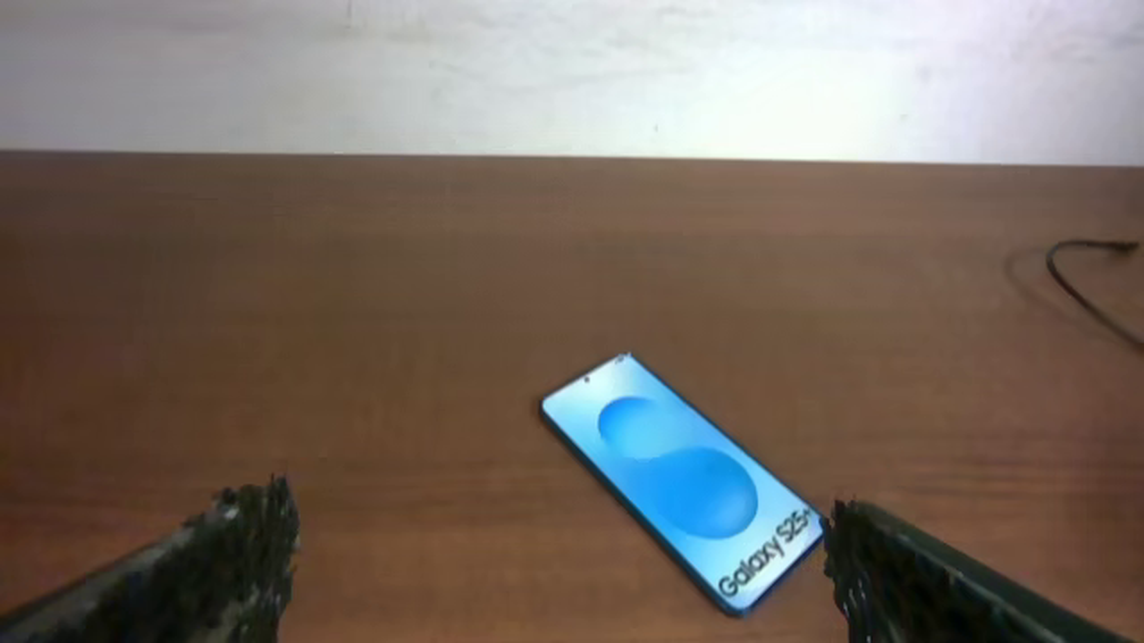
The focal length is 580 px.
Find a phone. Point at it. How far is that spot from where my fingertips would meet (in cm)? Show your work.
Where the fingertips would meet: pixel (567, 528), depth ≈ 9.5 cm
Phone: pixel (724, 517), depth ≈ 29.7 cm
Forward = object depth - fingertip depth = 29.7 - 9.5 = 20.2 cm
Right of the fingertips ≈ 7.9 cm
Down from the fingertips ≈ 6.6 cm
Total distance = √(forward² + right² + down²) = √(20.2² + 7.9² + 6.6²) = 22.7 cm
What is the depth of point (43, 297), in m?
0.41
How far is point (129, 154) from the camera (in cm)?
58.2
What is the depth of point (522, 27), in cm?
53.4
